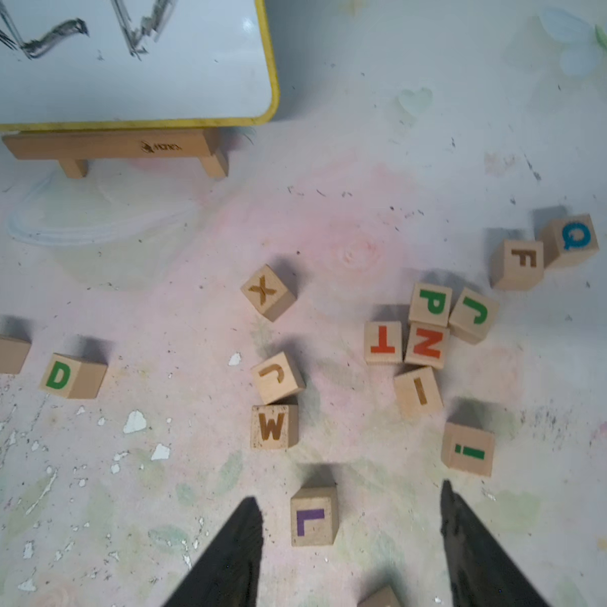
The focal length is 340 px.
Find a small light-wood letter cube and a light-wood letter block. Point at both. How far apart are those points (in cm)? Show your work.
Small light-wood letter cube: pixel (278, 380), depth: about 26.6 cm
Light-wood letter block: pixel (568, 236), depth: about 26.8 cm
Offset across the image: about 25.0 cm
Depth offset = 26.8 - 26.6 = 0.2 cm
Distance = sqrt(offset across the image^2 + depth offset^2) = sqrt(25.0^2 + 0.2^2) = 25.0 cm
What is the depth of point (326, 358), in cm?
29.6
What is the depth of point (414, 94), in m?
0.347
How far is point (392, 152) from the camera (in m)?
0.334
